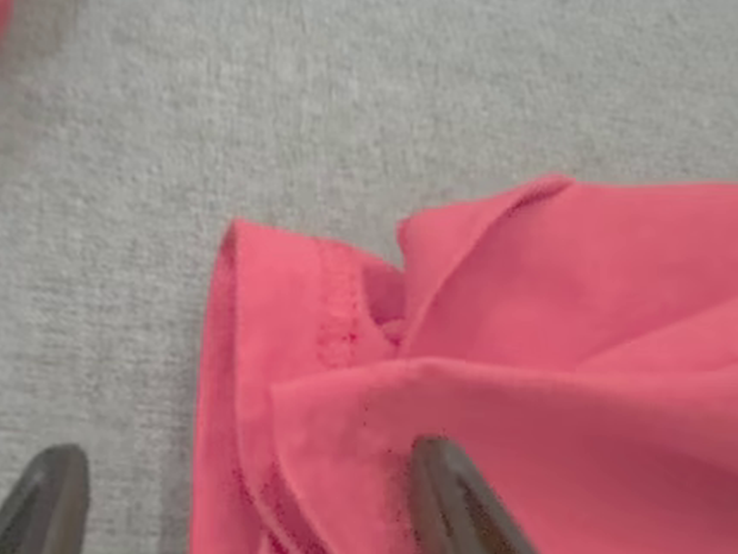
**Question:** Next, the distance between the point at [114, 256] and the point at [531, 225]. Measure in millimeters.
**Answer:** 65 millimeters

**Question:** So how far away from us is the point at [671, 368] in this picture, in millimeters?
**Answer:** 121 millimeters

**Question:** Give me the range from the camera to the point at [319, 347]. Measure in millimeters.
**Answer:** 111 millimeters

